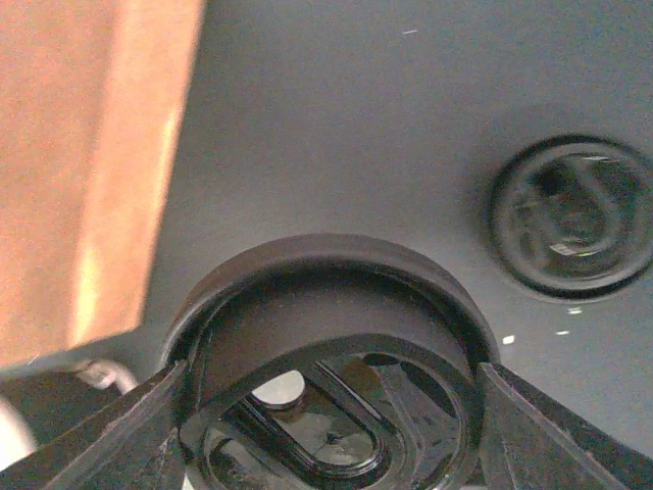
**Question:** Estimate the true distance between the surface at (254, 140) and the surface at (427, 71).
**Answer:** 0.117 meters

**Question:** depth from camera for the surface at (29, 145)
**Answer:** 0.158 meters

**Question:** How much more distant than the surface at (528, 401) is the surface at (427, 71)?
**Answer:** 0.172 meters

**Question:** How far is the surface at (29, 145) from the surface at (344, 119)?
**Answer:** 0.167 meters

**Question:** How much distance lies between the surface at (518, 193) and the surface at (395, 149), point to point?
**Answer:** 0.081 meters

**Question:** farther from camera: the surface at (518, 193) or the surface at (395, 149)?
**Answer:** the surface at (395, 149)

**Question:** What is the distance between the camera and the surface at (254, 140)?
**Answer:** 0.260 meters

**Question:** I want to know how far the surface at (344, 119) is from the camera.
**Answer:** 0.253 meters

